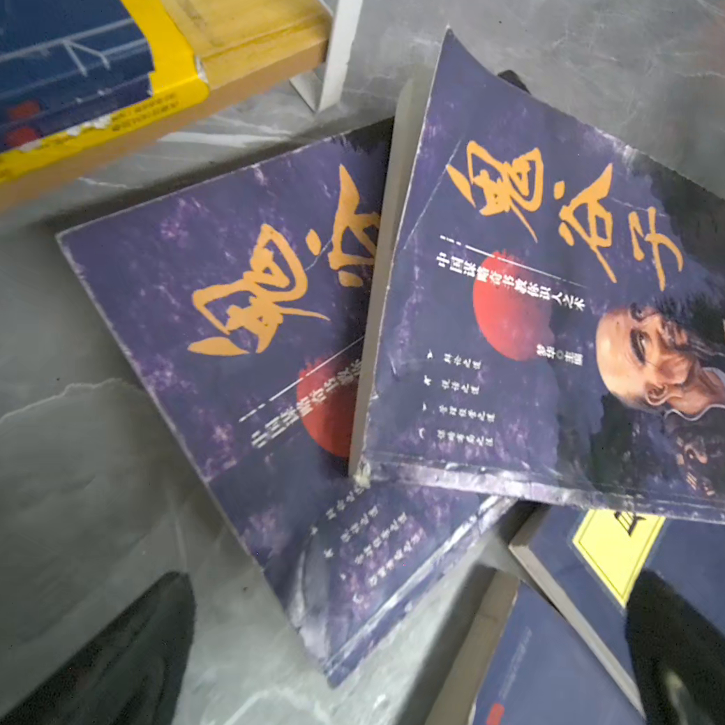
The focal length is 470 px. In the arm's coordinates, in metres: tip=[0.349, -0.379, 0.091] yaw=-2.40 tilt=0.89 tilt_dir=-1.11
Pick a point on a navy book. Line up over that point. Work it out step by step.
Navy book: at (714, 583)
Going straight down, the gripper lands at: (347, 576)
Gap right in the picture ≈ 0.157 m
Gap up in the picture ≈ -0.008 m
Picture right, in the arm's axes = (cos(yaw), sin(yaw)) = (cos(-2.40), sin(-2.40)) = (-0.737, -0.675)
Picture up, in the arm's axes = (-sin(yaw), cos(yaw)) = (0.675, -0.737)
Move = gap right × picture right + gap up × picture up = 0.157 × (-0.737, -0.675) + (-0.008) × (0.675, -0.737) = (-0.121, -0.100) m
Goal = tip + move = (0.349, -0.379) + (-0.121, -0.100) = (0.228, -0.479) m
Length of the move = √((-0.121)² + (-0.100)²) = 0.157 m
Lined up already (within 0.02 m)? 0.157 ≥ 0.02, so no
